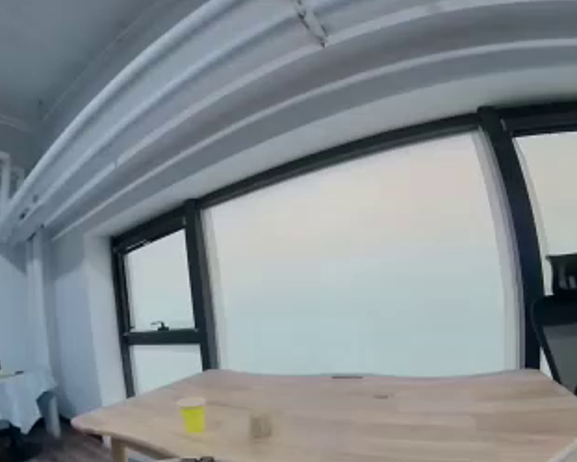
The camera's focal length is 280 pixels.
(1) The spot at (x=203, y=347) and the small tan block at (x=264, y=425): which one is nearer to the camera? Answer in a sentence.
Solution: The nearer to the camera, of the spot at (x=203, y=347) and the small tan block at (x=264, y=425), is the small tan block at (x=264, y=425).
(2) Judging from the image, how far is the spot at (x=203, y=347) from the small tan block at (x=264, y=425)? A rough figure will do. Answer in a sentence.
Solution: The Euclidean distance from the spot at (x=203, y=347) to the small tan block at (x=264, y=425) measures 1.1 m.
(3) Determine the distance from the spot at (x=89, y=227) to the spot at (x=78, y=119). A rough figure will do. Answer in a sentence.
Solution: The distance of the spot at (x=89, y=227) from the spot at (x=78, y=119) is about 1.0 m.
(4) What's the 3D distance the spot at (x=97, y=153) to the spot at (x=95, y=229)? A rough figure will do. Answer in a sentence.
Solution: Going straight from the spot at (x=97, y=153) to the spot at (x=95, y=229) covers 0.7 m.
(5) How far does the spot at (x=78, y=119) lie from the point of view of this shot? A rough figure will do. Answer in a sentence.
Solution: The distance between the lens and the spot at (x=78, y=119) is 1.1 m.
